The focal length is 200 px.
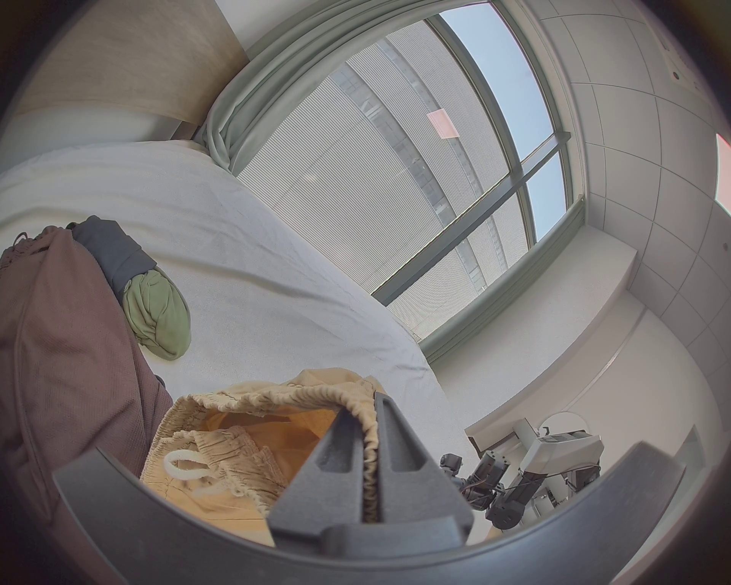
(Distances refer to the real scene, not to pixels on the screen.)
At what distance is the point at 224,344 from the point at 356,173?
116.0cm

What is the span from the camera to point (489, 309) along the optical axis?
179.4cm

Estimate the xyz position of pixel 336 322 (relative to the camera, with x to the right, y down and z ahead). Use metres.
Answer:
(-0.100, 0.103, 0.686)

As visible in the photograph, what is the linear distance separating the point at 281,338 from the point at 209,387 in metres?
0.20

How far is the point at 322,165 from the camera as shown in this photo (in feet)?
3.33

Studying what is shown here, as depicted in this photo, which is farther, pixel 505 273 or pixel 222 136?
pixel 505 273

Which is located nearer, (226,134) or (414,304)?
(226,134)

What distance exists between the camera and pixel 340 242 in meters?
1.32

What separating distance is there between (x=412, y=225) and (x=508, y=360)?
1567 mm

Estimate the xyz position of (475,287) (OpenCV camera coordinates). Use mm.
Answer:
(1068, -51, 1764)

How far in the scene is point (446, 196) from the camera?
1315 mm

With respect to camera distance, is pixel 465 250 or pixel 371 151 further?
pixel 465 250

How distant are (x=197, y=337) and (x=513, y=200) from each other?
213.5cm

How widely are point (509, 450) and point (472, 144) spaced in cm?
286.9

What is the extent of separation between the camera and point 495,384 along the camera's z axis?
5.136 ft

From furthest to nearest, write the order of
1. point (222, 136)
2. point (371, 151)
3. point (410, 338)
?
point (410, 338) > point (371, 151) > point (222, 136)

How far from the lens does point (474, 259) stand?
1.58 metres

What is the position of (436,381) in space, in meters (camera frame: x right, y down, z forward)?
(0.476, 0.595, 1.207)

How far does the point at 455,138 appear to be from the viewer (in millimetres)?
1075

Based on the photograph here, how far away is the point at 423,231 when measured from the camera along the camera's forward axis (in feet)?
4.70

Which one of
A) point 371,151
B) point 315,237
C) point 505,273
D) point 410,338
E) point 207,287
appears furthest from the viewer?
point 505,273

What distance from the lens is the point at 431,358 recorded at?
1.95m

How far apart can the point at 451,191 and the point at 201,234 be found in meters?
1.51
